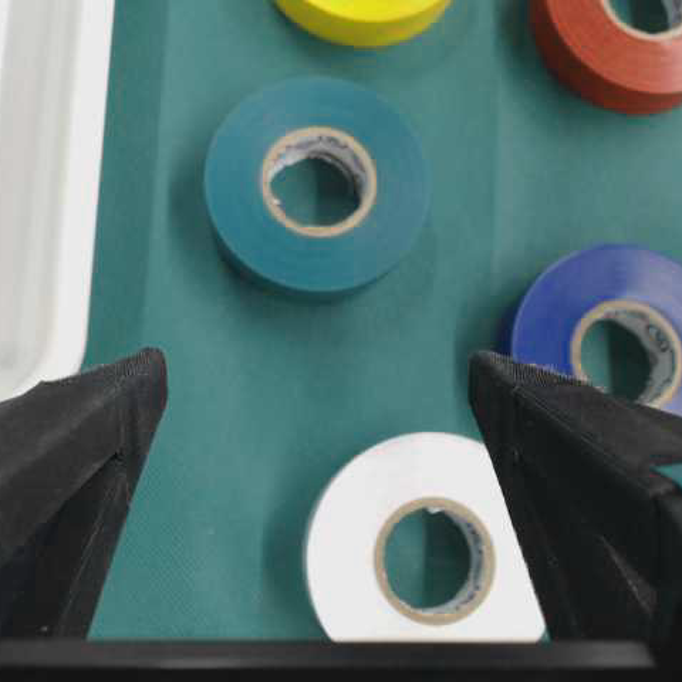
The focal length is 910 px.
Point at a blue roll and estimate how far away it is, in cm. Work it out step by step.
Position in the image: (328, 120)
Edges: (278, 83), (354, 289)
Apparent span = sqrt((354 - 278)**2 + (289 - 83)**2) = 220 px
True span ~ 7.1 cm
Depth = focal length * true span / apparent span = 910 * 7.1 / 220 = 29.4 cm
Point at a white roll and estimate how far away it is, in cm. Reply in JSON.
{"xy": [436, 472], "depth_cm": 27.4}
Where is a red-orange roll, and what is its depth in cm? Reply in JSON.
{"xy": [618, 67], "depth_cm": 30.2}
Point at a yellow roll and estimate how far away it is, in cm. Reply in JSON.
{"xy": [328, 24], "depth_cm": 30.5}
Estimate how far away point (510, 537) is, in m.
0.272
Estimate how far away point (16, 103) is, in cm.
30.0
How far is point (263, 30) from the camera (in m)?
0.313
